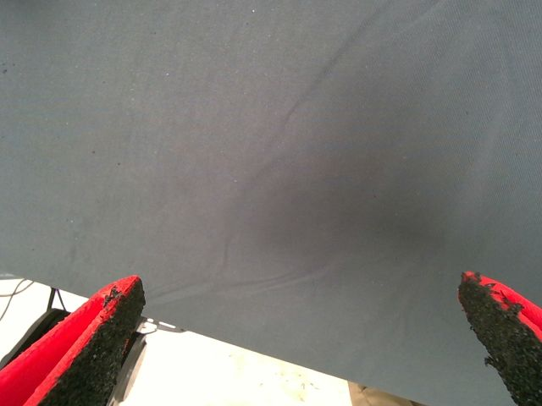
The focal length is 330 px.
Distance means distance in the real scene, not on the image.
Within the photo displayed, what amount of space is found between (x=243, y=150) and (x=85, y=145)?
11.5cm

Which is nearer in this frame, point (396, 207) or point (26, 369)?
point (26, 369)

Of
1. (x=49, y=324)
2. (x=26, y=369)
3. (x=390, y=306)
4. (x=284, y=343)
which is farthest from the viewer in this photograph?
(x=49, y=324)

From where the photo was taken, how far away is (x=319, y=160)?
0.233 meters

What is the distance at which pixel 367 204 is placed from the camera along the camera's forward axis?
24.4 centimetres

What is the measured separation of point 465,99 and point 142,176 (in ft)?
0.761

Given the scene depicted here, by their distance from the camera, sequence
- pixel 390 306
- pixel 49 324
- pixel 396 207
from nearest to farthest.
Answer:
pixel 396 207 → pixel 390 306 → pixel 49 324

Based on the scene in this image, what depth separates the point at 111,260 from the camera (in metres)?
0.272

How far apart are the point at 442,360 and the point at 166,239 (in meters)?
0.275

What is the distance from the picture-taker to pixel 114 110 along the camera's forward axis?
0.224m

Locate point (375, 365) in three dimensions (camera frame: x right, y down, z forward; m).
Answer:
(0.095, 0.160, 0.308)

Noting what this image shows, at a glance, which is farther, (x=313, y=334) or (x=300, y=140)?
(x=313, y=334)

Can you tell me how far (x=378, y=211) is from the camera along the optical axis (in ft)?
0.806

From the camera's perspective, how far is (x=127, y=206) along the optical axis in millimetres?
252

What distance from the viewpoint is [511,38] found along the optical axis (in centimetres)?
19.8

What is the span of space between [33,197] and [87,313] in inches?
9.02

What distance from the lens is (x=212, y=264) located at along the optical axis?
271mm

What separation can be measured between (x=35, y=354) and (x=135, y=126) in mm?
191

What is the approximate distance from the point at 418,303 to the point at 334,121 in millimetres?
173

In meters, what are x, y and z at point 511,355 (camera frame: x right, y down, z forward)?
(0.056, 0.037, 0.076)

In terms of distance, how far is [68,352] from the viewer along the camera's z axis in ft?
0.219

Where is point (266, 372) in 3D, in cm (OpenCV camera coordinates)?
(-4.6, 82.1, 152.8)

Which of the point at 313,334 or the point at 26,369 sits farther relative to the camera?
the point at 313,334
